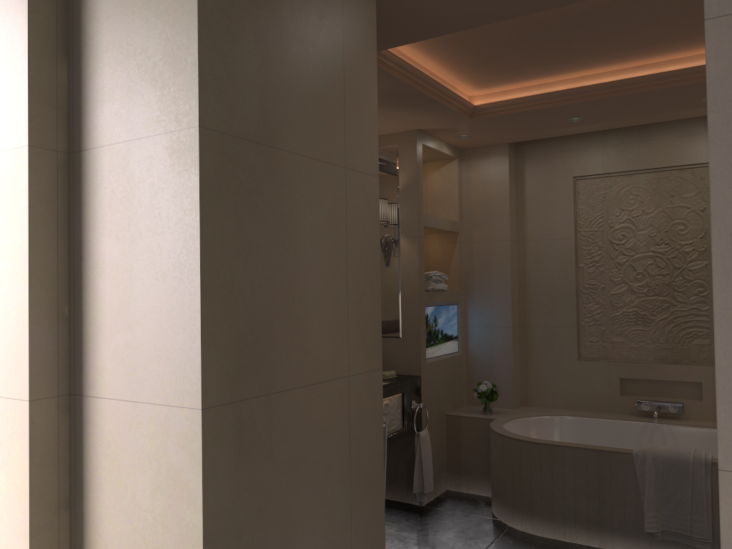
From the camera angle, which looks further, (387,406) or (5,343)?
(387,406)

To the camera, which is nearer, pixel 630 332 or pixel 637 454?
pixel 637 454

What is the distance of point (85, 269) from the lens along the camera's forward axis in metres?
1.63

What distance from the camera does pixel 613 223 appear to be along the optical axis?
446 centimetres

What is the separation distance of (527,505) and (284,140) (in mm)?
2865

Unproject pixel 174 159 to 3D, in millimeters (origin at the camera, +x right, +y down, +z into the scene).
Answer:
(-443, -265, 1465)

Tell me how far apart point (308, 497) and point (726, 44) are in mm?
1419

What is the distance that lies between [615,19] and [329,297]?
6.75 ft

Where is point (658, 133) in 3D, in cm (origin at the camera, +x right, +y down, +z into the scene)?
(198, -96, 429)

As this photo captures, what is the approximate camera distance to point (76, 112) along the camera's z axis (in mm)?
1660

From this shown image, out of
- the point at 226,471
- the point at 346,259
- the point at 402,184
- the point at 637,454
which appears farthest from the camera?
the point at 402,184

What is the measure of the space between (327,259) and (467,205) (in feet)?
10.4

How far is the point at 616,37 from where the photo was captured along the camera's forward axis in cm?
312

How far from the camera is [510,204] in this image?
4695 millimetres

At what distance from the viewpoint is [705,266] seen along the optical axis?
4161 mm

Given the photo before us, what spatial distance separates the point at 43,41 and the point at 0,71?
146 mm

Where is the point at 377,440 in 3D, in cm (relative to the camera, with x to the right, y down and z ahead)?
(4, 54, 205)

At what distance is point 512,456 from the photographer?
377cm

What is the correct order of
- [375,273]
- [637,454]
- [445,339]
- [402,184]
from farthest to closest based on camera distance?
1. [445,339]
2. [402,184]
3. [637,454]
4. [375,273]

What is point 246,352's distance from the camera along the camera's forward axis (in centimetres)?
154

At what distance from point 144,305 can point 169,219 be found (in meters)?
0.22

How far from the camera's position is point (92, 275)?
1616 millimetres

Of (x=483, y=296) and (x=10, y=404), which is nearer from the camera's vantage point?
(x=10, y=404)
